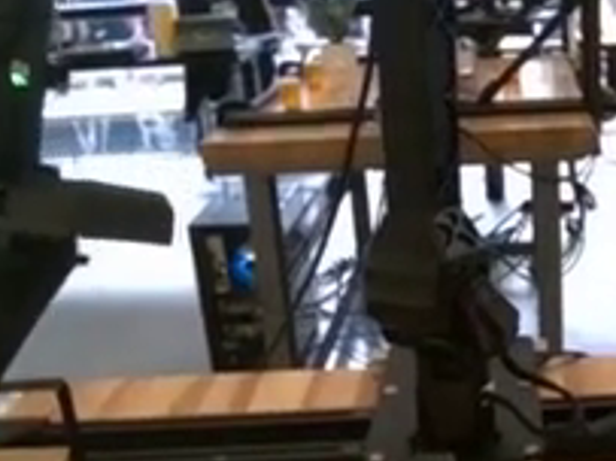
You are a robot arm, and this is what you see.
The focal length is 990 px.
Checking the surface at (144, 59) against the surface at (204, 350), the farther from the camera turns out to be the surface at (144, 59).
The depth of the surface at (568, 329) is 2.62 m.
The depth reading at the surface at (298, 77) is 2.50 m.
